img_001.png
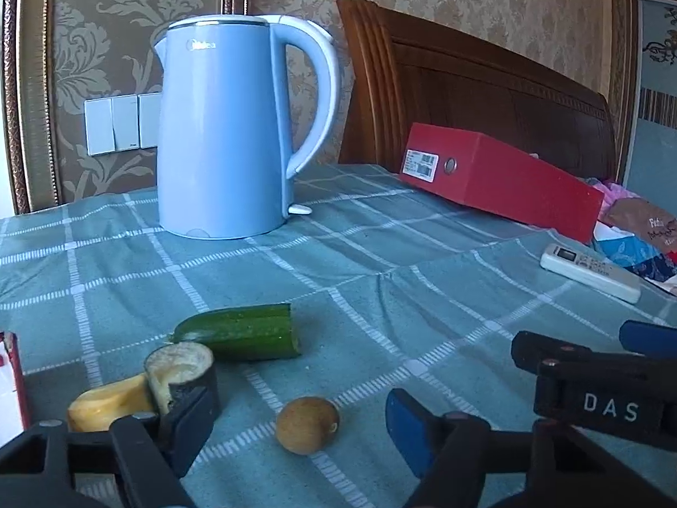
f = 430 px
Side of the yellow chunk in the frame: left.
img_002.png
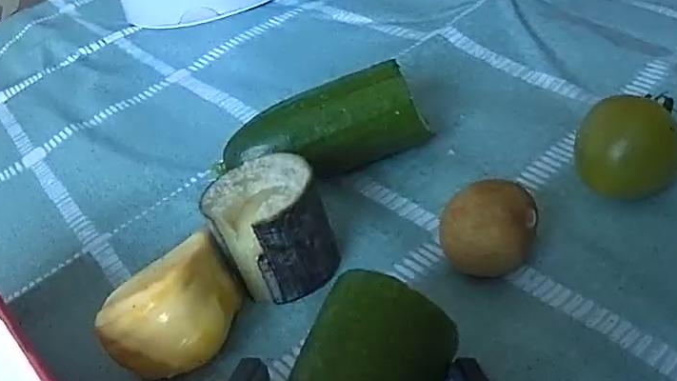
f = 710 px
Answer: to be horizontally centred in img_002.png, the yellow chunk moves right.
